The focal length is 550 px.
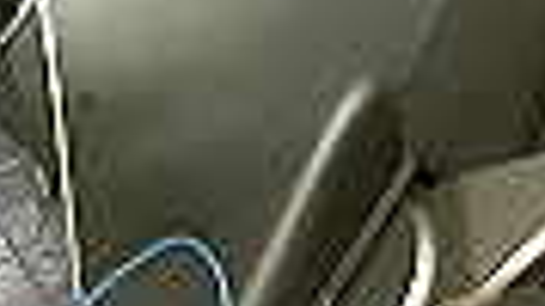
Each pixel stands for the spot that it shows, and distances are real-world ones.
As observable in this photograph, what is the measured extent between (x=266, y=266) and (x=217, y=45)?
0.143 metres

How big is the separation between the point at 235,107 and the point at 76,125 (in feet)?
0.300

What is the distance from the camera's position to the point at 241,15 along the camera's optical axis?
322 mm

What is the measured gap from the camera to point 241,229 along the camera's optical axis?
345 millimetres

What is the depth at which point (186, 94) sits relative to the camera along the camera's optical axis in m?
0.317

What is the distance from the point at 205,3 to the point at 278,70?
61 mm

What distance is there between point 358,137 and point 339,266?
0.083 metres

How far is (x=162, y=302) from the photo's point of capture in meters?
0.334

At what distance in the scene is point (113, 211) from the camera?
1.017ft

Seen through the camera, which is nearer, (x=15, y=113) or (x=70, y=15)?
(x=70, y=15)

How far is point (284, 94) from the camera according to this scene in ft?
1.124

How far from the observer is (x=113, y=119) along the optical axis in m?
0.301

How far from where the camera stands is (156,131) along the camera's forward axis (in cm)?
31.3

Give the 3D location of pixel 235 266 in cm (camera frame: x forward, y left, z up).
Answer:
(34.7, 2.3, -7.2)

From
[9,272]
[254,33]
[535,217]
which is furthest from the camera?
[9,272]

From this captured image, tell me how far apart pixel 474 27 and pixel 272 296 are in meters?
0.267

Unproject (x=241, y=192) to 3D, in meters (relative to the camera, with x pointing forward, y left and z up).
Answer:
(0.341, 0.019, -0.025)

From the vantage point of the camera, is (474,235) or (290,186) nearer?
(474,235)

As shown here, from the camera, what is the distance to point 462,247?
0.985ft

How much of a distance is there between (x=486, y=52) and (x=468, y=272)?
22.6 cm

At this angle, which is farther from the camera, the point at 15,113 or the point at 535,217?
the point at 15,113

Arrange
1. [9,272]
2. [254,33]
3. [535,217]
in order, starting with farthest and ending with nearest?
[9,272], [254,33], [535,217]

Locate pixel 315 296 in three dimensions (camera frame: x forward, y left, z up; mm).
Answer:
(342, -27, -90)
